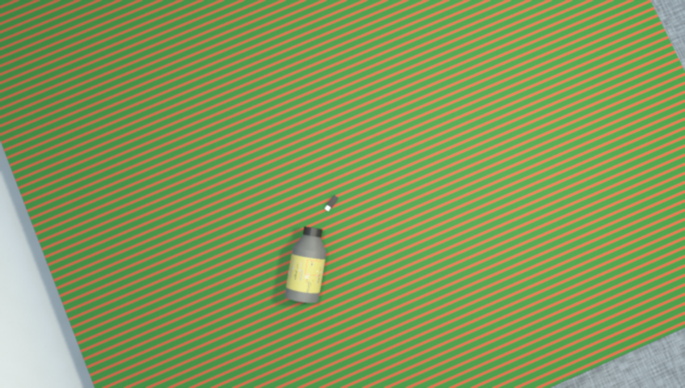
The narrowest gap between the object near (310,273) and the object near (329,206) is 34 millimeters.
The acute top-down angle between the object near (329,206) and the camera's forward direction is 37 deg.
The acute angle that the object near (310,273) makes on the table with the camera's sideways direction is 81 deg.
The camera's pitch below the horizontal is 86 deg.
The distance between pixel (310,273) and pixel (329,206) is 117 millimeters.
